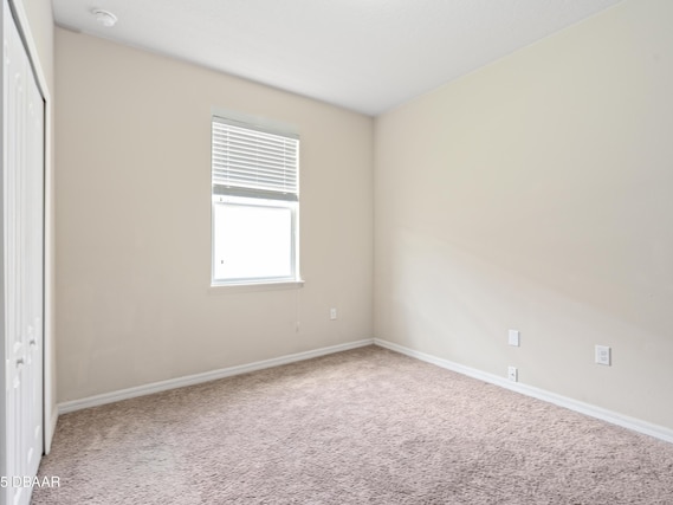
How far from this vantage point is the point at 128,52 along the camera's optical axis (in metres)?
2.93

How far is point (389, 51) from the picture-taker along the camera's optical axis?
9.80ft

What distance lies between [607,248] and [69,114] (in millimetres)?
3878

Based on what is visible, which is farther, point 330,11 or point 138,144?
point 138,144

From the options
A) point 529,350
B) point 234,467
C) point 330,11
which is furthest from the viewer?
point 529,350

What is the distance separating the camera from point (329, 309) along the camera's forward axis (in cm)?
410

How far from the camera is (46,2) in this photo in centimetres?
223

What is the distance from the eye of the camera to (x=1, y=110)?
41.9 inches

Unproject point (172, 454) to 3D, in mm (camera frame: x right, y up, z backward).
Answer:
(-931, -1148, -2130)

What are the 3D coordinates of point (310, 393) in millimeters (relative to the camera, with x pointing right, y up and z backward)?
(-207, -1137, -3012)

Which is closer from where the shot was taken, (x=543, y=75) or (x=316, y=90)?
(x=543, y=75)

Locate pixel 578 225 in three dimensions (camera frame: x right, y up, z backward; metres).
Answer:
(1.74, 0.19, -2.64)

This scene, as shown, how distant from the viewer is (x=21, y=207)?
1.60 m

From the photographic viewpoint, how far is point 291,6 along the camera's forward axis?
8.04 ft

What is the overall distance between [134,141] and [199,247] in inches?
38.2

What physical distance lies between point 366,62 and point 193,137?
1611 millimetres

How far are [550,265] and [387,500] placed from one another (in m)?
2.06

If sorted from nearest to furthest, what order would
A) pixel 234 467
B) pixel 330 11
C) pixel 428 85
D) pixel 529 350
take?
pixel 234 467 → pixel 330 11 → pixel 529 350 → pixel 428 85

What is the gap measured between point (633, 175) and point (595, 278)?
71 cm

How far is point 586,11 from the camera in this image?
2.49m

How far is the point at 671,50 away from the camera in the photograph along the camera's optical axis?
87.2 inches

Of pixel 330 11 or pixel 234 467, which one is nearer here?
pixel 234 467

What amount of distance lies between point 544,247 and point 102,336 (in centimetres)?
342
